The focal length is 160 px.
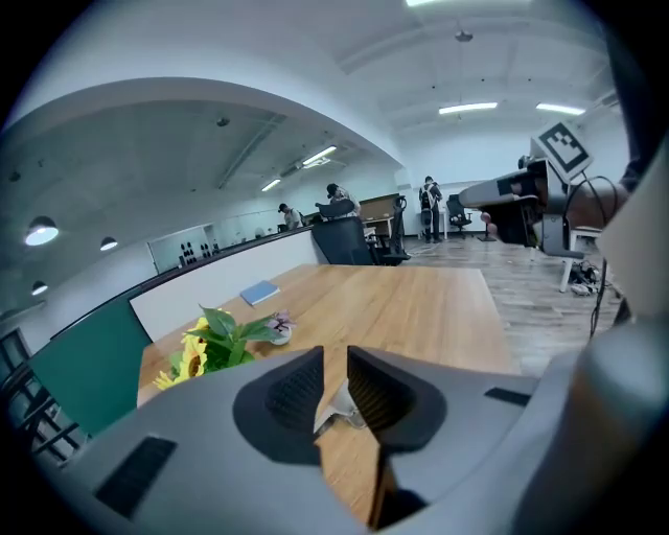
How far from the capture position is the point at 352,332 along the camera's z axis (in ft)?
1.23

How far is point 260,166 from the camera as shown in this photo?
14.668 ft

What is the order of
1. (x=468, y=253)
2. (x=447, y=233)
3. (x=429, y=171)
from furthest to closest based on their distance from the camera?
1. (x=447, y=233)
2. (x=429, y=171)
3. (x=468, y=253)

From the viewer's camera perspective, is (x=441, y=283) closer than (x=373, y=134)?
Yes

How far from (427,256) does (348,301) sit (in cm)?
293.2

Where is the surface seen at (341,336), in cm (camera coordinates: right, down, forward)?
(1.4, 17.0, 36.8)

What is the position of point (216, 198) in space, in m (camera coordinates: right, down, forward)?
(-4.136, -2.439, 4.480)

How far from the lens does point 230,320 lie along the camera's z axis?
243mm

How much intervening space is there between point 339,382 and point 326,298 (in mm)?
332

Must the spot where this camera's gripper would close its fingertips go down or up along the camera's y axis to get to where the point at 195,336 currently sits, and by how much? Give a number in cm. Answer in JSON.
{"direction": "down", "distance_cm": 4.6}

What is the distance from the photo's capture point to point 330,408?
0.676 feet

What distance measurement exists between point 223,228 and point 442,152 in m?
6.85

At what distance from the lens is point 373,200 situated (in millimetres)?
4799

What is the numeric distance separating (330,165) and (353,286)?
18.465 ft

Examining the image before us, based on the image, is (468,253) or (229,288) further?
(468,253)

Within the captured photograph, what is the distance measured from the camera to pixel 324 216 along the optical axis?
1.16 meters

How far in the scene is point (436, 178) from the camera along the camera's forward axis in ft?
11.52

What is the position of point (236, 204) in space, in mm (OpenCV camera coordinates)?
(-3621, -2333, 5010)

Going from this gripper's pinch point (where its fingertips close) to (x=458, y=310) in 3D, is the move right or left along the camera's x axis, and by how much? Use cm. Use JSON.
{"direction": "right", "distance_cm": 31.4}

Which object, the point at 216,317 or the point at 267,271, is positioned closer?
the point at 216,317

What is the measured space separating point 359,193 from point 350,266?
483.8cm

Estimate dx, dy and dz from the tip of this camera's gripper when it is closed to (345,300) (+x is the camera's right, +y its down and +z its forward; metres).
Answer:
(0.026, 0.058, 0.417)

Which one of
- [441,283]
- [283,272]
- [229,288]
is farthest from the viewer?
[283,272]

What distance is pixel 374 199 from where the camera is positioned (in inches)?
187.57

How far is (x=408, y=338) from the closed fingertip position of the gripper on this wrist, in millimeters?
277

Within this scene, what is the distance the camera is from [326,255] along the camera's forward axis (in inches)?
46.01

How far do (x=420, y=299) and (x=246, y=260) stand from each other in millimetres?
821
